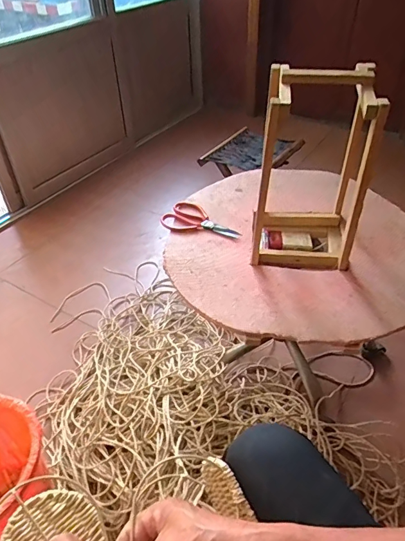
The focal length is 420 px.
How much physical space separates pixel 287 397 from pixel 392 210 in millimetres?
493

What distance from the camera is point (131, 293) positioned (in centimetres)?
130.9

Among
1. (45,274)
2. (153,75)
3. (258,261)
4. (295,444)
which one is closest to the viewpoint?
(295,444)

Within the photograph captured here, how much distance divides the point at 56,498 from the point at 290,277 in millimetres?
533

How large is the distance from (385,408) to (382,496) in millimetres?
214

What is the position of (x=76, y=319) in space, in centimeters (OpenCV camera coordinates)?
(-38.2, 14.9, 126.7)

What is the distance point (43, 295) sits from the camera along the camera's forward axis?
1363 mm

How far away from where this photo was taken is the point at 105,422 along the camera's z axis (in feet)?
3.082

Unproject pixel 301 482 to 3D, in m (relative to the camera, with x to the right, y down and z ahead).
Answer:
(0.108, 0.229, 0.453)

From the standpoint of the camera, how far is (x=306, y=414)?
0.942 metres

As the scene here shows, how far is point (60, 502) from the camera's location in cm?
51.0

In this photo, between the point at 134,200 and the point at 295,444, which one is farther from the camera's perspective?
the point at 134,200

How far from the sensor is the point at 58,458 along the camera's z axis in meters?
0.923

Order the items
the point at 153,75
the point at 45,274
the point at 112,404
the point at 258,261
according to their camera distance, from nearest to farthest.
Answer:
the point at 258,261 → the point at 112,404 → the point at 45,274 → the point at 153,75

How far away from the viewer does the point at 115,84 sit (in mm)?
1808

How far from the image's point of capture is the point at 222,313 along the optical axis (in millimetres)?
755

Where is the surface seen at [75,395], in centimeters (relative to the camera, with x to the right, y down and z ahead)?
(-31.7, 31.2, 104.0)

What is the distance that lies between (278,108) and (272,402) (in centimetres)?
64.8

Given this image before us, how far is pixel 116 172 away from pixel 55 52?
54.2cm

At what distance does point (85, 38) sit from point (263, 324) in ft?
4.729

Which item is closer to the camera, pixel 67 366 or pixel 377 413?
pixel 377 413

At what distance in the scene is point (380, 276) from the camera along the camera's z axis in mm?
813

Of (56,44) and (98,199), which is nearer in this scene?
(56,44)
